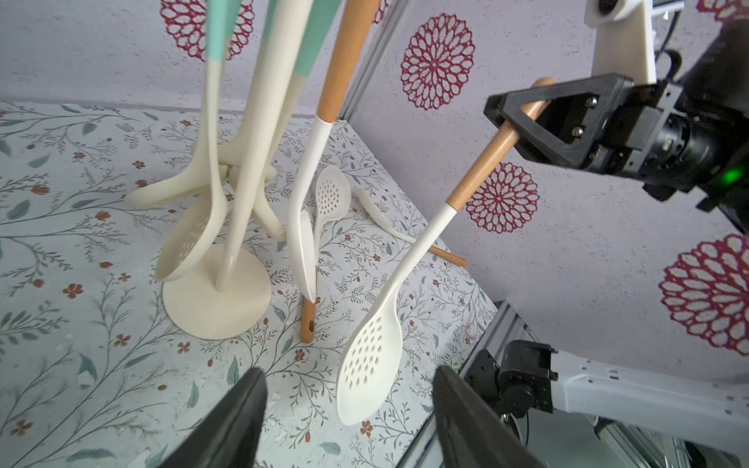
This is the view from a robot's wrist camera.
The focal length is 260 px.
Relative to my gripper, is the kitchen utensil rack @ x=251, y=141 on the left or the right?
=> left
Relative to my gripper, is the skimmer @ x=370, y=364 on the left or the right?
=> right
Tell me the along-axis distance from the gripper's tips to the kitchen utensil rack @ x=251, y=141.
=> 15.2 cm
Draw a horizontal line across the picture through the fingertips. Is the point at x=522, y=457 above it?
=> no
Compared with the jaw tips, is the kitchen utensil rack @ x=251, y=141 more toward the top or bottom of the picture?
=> top
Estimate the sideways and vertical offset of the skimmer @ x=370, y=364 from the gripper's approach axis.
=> right 1.6 cm, down 16.3 cm
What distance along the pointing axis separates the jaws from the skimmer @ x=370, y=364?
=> 13.3 cm
